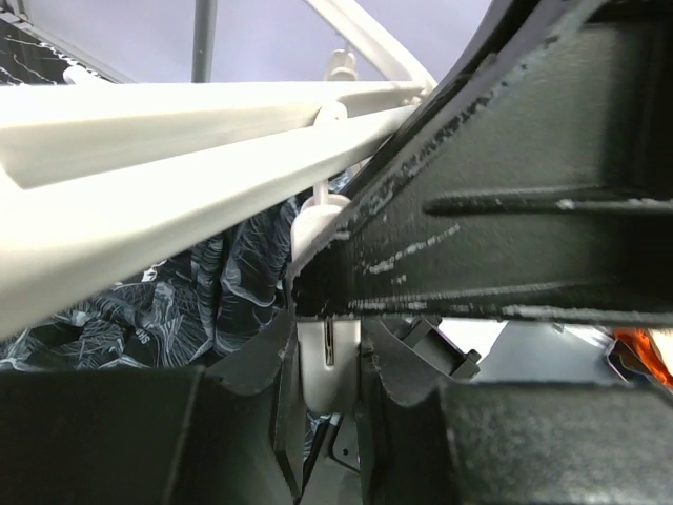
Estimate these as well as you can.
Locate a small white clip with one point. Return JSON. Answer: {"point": [328, 363]}
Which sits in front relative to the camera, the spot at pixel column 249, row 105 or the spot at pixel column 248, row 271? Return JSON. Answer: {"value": "spot at pixel column 249, row 105"}
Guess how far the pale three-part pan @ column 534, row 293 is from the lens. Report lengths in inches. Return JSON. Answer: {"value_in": null}
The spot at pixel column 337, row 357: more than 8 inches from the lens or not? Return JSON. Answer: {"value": false}
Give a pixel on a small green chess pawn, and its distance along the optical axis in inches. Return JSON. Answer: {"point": null, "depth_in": null}
